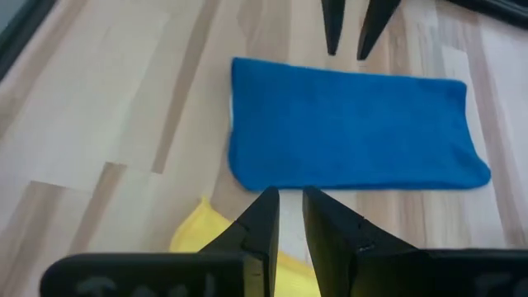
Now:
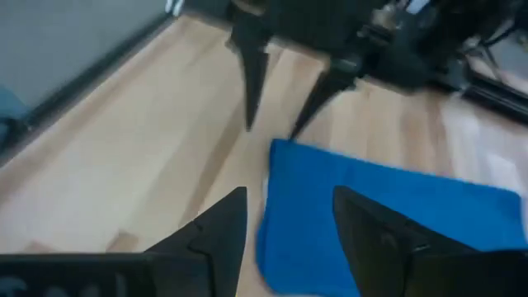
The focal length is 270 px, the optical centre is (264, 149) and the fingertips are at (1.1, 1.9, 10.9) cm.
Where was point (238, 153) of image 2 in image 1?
[201, 76]
